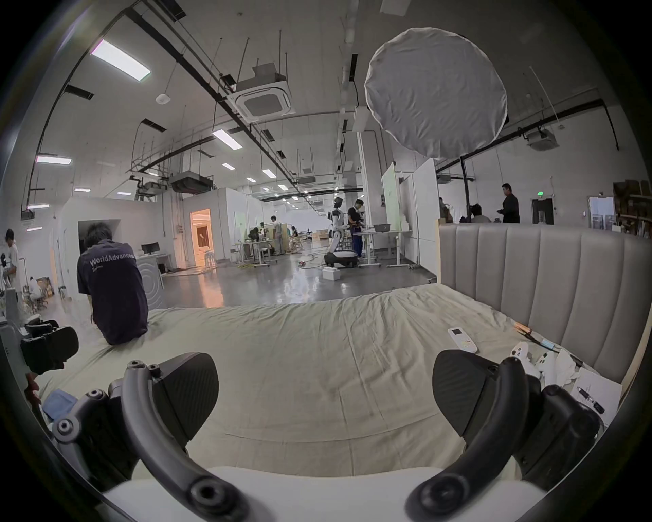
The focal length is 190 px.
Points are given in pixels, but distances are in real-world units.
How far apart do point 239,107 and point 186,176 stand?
161.61 inches

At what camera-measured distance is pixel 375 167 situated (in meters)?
5.574

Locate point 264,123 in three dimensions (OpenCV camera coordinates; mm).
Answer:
(-2183, -4820, 5429)

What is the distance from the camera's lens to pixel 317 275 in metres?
3.843

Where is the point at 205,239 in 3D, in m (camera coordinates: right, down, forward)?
(-4.711, -0.867, 6.562)

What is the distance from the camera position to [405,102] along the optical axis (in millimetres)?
797

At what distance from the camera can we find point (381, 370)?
442 millimetres

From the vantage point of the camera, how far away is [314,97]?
14.020 feet

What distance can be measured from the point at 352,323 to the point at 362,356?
0.217m

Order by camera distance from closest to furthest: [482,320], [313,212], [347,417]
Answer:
1. [347,417]
2. [482,320]
3. [313,212]

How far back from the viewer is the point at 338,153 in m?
6.677

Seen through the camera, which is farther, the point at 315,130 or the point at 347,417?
the point at 315,130

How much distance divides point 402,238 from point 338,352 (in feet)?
14.052

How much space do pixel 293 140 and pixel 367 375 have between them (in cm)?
770.9

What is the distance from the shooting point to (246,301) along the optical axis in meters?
2.725

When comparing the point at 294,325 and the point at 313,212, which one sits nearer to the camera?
the point at 294,325

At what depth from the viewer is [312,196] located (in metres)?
7.034

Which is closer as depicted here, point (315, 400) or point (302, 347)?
point (315, 400)

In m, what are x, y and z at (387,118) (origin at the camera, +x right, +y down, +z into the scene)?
(0.382, -0.882, 0.940)

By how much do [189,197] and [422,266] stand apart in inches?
326.07

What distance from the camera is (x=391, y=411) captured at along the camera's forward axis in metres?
0.304

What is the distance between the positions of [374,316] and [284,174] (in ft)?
24.664

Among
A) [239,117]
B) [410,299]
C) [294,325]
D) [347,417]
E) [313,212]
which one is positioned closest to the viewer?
[347,417]
